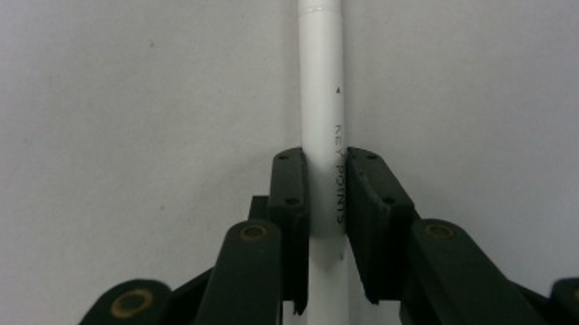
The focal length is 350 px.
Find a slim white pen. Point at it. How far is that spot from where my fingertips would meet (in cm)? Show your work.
Where the fingertips would meet: pixel (325, 176), depth: about 11.4 cm
Slim white pen: pixel (320, 31), depth: about 9.2 cm
Forward = object depth - fingertip depth = 9.2 - 11.4 = -2.2 cm
Right of the fingertips: about -0.3 cm
Down from the fingertips: about -3.9 cm
Distance = sqrt(forward^2 + right^2 + down^2) = sqrt((-2.2)^2 + (-0.3)^2 + (-3.9)^2) = 4.5 cm
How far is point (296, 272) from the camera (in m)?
0.074
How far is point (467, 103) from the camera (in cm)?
11.2
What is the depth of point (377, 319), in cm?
11.1
